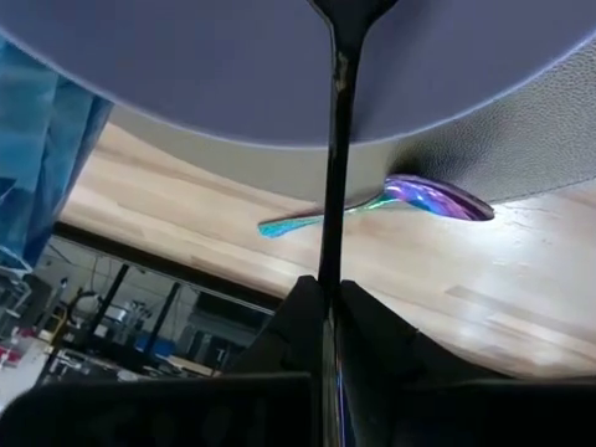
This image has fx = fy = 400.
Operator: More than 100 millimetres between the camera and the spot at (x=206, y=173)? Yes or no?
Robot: yes
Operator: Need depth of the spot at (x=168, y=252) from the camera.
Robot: 484 millimetres
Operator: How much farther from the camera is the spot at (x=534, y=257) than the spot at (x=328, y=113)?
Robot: 160 millimetres
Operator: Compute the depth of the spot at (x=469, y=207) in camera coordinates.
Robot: 184 millimetres
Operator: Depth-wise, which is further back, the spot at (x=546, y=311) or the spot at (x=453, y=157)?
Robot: the spot at (x=546, y=311)
